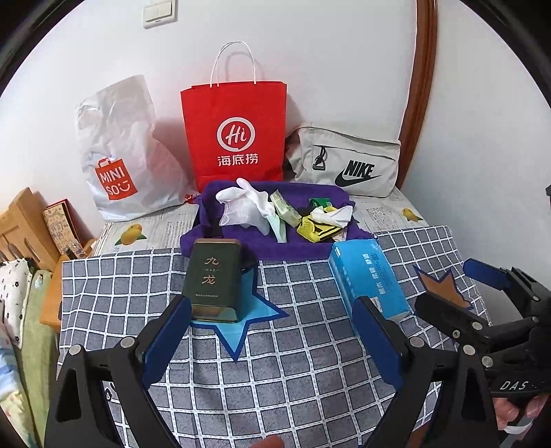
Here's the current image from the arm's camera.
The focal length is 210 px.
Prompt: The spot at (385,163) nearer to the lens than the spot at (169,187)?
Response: No

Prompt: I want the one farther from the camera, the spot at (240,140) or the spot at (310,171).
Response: The spot at (310,171)

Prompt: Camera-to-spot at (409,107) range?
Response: 53.2 centimetres

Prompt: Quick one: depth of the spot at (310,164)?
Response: 51.4 centimetres

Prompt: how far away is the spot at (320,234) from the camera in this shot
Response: 40.4 centimetres

